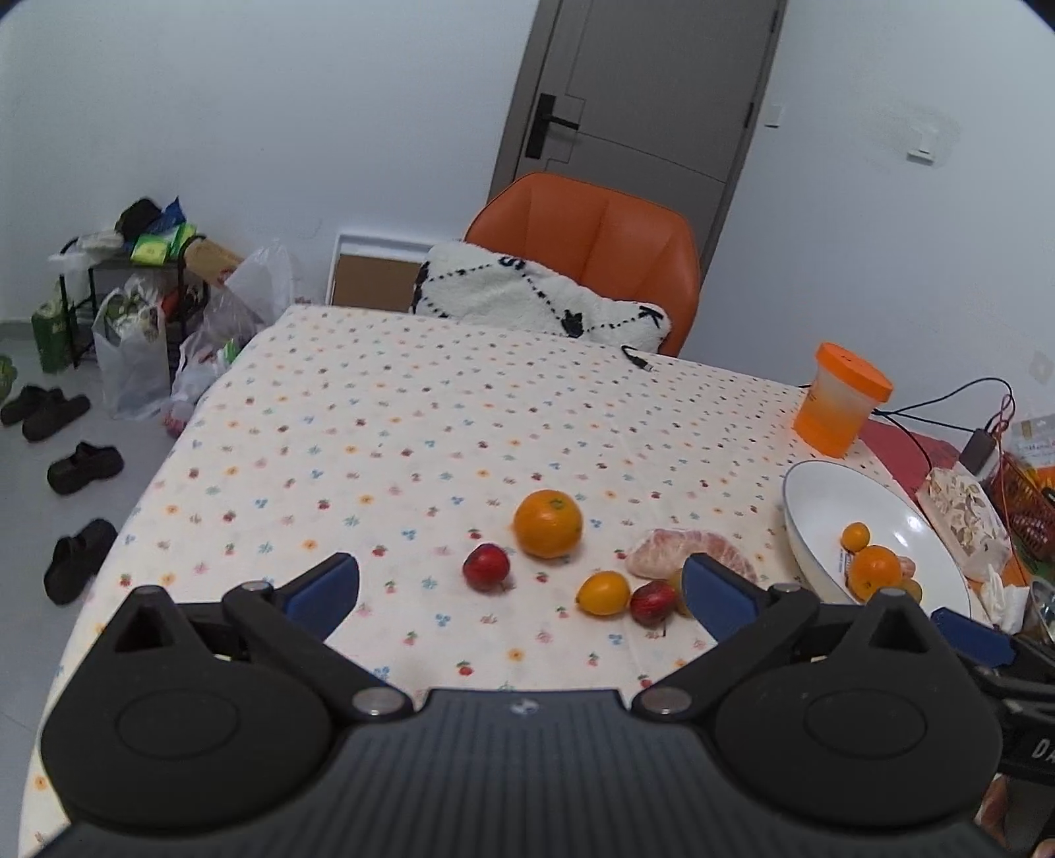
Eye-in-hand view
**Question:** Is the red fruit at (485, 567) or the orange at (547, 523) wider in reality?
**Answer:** The orange

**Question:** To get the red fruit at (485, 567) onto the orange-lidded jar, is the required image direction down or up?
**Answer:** Up

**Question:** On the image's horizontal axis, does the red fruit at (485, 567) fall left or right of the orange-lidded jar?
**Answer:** Left

